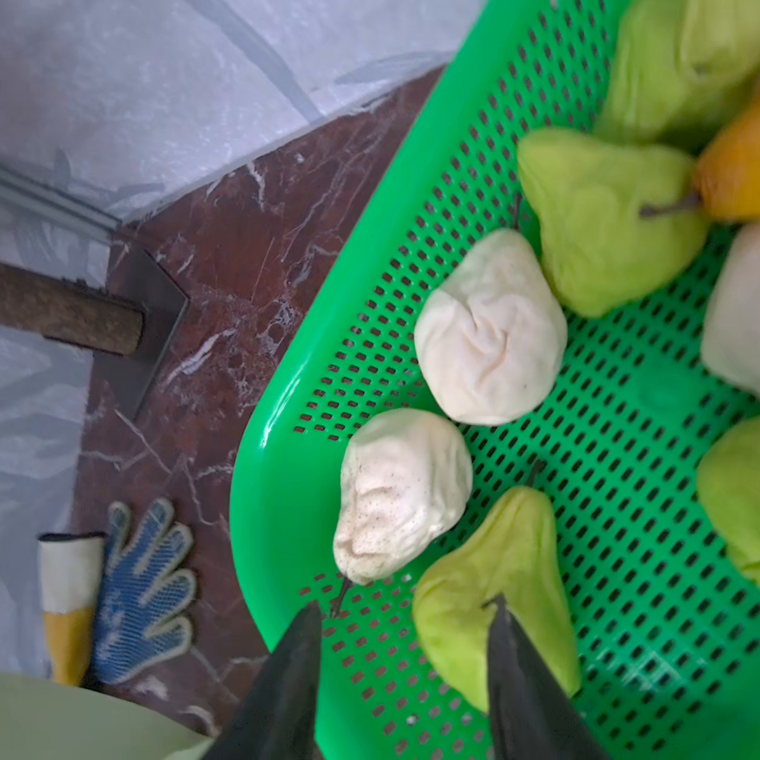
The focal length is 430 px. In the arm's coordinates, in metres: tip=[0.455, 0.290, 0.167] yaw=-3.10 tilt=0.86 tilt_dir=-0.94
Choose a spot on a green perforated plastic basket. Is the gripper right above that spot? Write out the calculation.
Green perforated plastic basket: pixel (712, 676)
Going straight down, the gripper lands at: (533, 562)
Gap right in the image: about 0.057 m
Gap up in the image: about -0.044 m
Image right, in the arm's axes = (cos(yaw), sin(yaw)) = (cos(-3.10), sin(-3.10)) = (-0.999, -0.042)
Image up, in the arm's axes = (-sin(yaw), cos(yaw)) = (0.042, -0.999)
Move = gap right * image right + gap up * image up = 0.057 * (-0.999, -0.042) + (-0.044) * (0.042, -0.999) = (-0.059, 0.042) m
Target = tip + move = (0.455, 0.290) + (-0.059, 0.042) = (0.396, 0.332) m
Length of the move = sqrt((-0.059)^2 + 0.042^2) = 0.072 m
Lined up (within 0.02 m)? 0.072 >= 0.02, so no
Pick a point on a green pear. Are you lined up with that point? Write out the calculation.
Green pear: pixel (505, 560)
Going straight down, the gripper lands at: (533, 562)
Gap right in the image: about -0.011 m
Gap up in the image: about 0.000 m
Image right, in the arm's axes = (cos(yaw), sin(yaw)) = (cos(-3.10), sin(-3.10)) = (-0.999, -0.042)
Image up, in the arm's axes = (-sin(yaw), cos(yaw)) = (0.042, -0.999)
Move = gap right * image right + gap up * image up = -0.011 * (-0.999, -0.042) + 0.000 * (0.042, -0.999) = (0.011, 0.000) m
Target = tip + move = (0.455, 0.290) + (0.011, 0.000) = (0.466, 0.290) m
Length of the move = sqrt(0.011^2 + 0.000^2) = 0.011 m
Lined up (within 0.02 m)? 0.011 < 0.02, so yes
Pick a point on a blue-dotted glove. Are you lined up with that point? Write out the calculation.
Blue-dotted glove: pixel (142, 631)
Going straight down, the gripper lands at: (533, 562)
Gap right in the image: about -0.377 m
Gap up in the image: about -0.096 m
Image right, in the arm's axes = (cos(yaw), sin(yaw)) = (cos(-3.10), sin(-3.10)) = (-0.999, -0.042)
Image up, in the arm's axes = (-sin(yaw), cos(yaw)) = (0.042, -0.999)
Move = gap right * image right + gap up * image up = -0.377 * (-0.999, -0.042) + (-0.096) * (0.042, -0.999) = (0.373, 0.112) m
Target = tip + move = (0.455, 0.290) + (0.373, 0.112) = (0.828, 0.402) m
Length of the move = sqrt(0.373^2 + 0.112^2) = 0.389 m
Lined up (within 0.02 m)? 0.389 >= 0.02, so no
